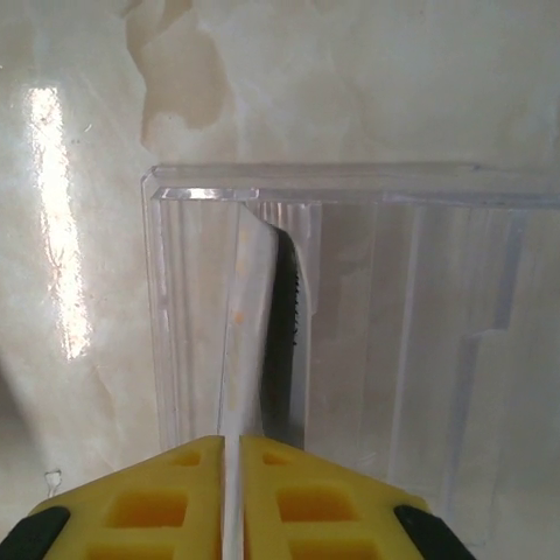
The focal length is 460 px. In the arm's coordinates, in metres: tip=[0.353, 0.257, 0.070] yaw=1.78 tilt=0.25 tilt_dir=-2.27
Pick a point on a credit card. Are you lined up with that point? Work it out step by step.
Credit card: at (254, 337)
Going straight down, the gripper lands at: (258, 346)
Error right in the picture ≈ 0.001 m
Error up in the picture ≈ 0.016 m
Picture right, in the arm's axes = (cos(yaw), sin(yaw)) = (cos(1.78), sin(1.78)) = (-0.208, 0.978)
Picture up, in the arm's axes = (-sin(yaw), cos(yaw)) = (-0.978, -0.208)
Move = error right · picture right + error up · picture up = 0.001 · (-0.208, 0.978) + 0.016 · (-0.978, -0.208) = (-0.016, -0.002) m
Goal = tip + move = (0.353, 0.257) + (-0.016, -0.002) = (0.337, 0.255) m
Distance to move = √((-0.016)² + (-0.002)²) = 0.016 m
Lined up (within 0.02 m)? 0.016 < 0.02, so yes
